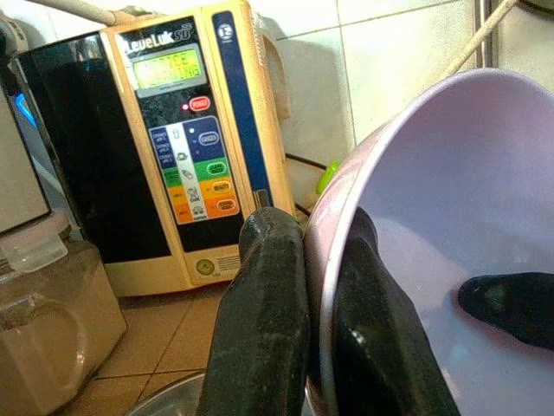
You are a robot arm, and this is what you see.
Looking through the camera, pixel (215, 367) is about 5.4cm away.
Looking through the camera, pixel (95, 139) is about 33.5cm away.
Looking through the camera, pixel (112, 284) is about 38.0cm away.
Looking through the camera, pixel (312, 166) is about 49.2cm away.
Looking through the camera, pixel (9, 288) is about 24.0cm away.
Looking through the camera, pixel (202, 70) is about 31.4cm away.
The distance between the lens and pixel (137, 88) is 32.0cm.
